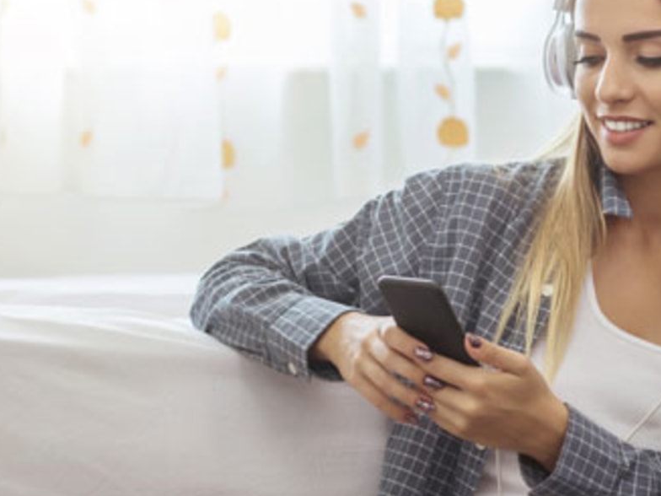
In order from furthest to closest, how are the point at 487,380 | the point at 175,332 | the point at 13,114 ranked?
the point at 13,114 → the point at 175,332 → the point at 487,380

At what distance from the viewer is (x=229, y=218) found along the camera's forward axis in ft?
7.35

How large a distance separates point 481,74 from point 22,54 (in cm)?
69

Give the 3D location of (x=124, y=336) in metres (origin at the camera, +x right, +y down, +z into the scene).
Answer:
(-0.16, 0.07, 1.16)

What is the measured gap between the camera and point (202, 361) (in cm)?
115

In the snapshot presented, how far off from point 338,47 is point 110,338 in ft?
3.59

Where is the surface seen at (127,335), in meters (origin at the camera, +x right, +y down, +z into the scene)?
(-0.16, 0.07, 1.16)

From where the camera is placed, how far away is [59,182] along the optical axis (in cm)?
215

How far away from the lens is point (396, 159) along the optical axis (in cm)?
225

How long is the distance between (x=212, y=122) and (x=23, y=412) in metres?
1.08

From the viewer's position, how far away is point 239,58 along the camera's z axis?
85.5 inches

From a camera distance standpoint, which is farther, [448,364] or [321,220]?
[321,220]

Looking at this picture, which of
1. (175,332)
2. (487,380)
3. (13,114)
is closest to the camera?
(487,380)

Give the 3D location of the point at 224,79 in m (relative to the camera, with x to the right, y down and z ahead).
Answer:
(-0.15, -0.24, 2.15)

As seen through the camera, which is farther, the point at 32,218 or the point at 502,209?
the point at 32,218

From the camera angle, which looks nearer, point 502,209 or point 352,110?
point 502,209

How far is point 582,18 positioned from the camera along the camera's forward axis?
116 centimetres

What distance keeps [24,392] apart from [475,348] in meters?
0.36

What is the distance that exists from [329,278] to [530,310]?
17 cm

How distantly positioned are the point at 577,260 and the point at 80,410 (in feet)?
1.31

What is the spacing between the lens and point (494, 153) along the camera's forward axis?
2309 mm

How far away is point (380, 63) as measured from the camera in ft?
7.23

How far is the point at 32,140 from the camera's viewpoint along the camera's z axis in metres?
2.14
